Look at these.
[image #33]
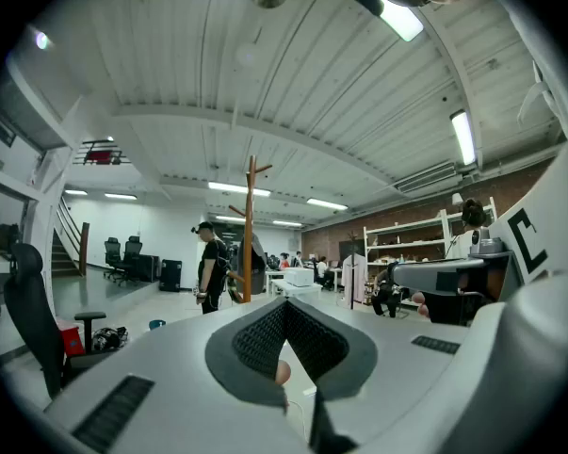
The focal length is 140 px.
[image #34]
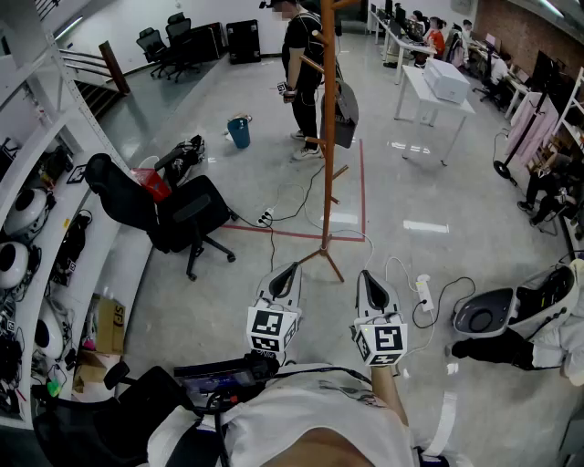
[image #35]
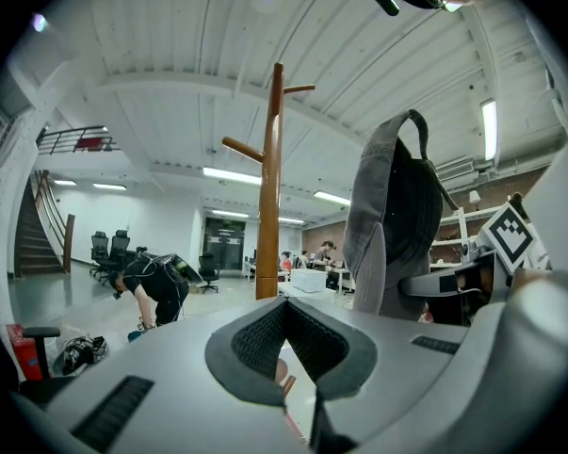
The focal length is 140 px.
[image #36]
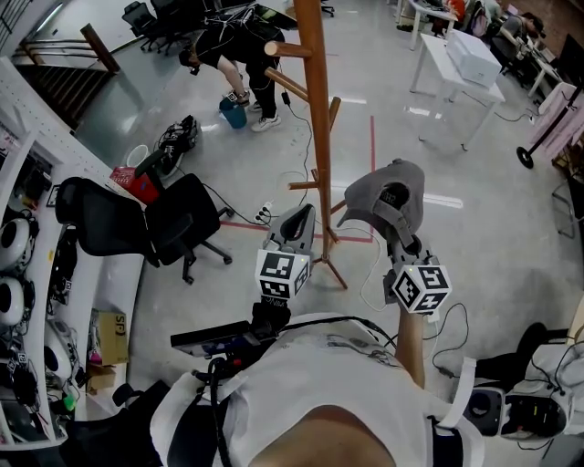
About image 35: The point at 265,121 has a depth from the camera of 1.58 m.
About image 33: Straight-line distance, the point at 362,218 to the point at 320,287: 3.11 m.
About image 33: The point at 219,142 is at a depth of 1.88 m.
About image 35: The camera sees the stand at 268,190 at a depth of 0.21 m.
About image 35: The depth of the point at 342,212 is 4.59 m.
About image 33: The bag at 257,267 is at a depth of 0.64 m.
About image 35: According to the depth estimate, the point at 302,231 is 5.33 m from the camera.
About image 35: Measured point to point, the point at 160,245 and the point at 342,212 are 5.52 m apart.
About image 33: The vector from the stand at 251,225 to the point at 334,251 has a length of 4.56 m.
